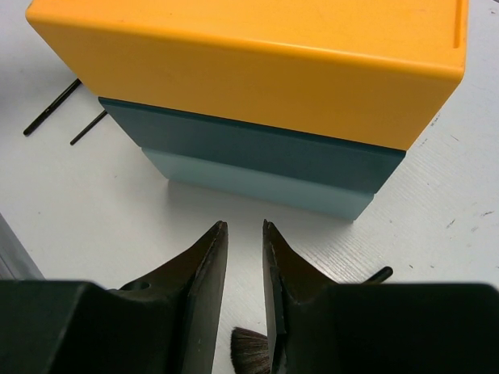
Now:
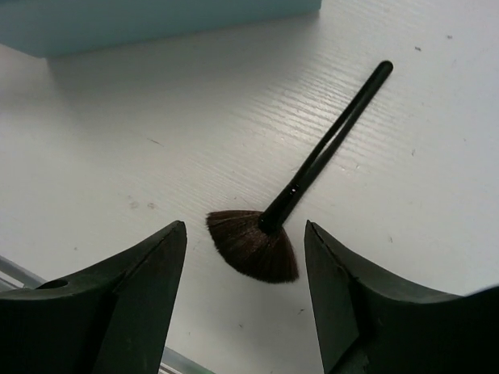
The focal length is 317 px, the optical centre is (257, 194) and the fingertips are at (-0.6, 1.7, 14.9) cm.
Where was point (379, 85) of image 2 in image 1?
[382, 280]
